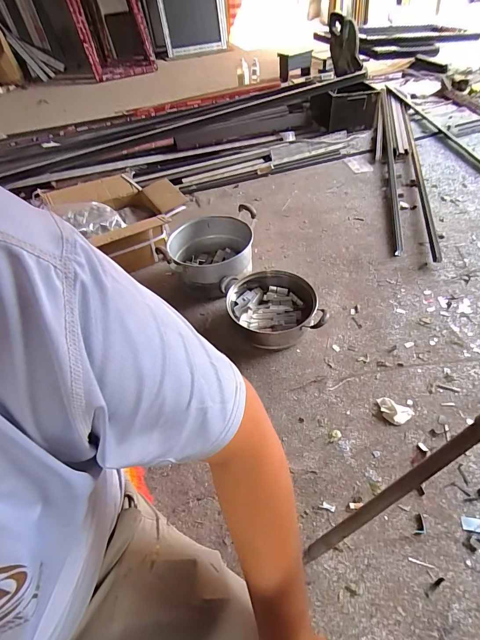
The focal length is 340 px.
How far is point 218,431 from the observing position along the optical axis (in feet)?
0.98

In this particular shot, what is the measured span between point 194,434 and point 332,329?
0.83m

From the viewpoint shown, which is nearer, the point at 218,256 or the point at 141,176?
the point at 218,256

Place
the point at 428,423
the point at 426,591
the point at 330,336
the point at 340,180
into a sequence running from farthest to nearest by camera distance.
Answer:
the point at 340,180 → the point at 330,336 → the point at 428,423 → the point at 426,591

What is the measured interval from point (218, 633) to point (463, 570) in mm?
527

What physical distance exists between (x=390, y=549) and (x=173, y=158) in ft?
6.72

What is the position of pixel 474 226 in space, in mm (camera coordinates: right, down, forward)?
(945, -376, 1363)

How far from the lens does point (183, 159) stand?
194.1cm

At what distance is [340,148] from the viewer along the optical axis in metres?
1.99

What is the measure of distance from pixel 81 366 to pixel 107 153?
2.44 metres

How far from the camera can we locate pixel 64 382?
0.536ft

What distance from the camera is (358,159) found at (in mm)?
1875

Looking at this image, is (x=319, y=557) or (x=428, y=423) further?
(x=428, y=423)

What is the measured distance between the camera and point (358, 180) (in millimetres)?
1733

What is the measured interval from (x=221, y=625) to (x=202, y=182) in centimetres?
184.9

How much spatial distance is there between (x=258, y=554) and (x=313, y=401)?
0.56 m

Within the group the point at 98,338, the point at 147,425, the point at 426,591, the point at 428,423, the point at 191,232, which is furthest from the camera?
the point at 191,232

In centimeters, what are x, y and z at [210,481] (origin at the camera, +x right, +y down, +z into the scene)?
(-6.7, 36.9, 77.2)

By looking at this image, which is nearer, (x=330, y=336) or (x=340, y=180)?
(x=330, y=336)

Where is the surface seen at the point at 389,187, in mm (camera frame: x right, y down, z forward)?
(717, -639, 1629)

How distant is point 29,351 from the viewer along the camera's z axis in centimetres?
15.9

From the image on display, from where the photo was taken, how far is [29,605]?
215mm

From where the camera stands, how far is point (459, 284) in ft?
3.72
